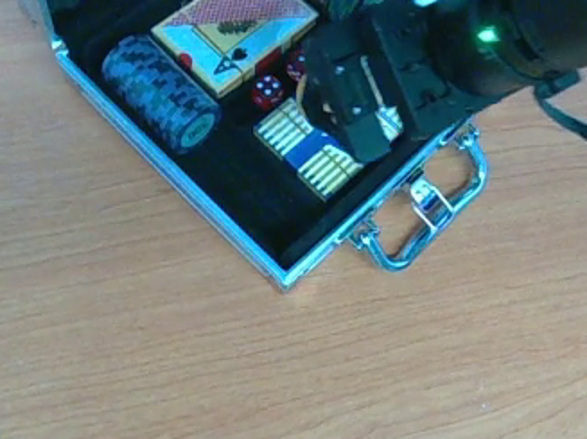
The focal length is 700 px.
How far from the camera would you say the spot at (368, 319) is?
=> 42.1 cm
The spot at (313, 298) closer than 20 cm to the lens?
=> No
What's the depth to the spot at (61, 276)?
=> 42.0 cm
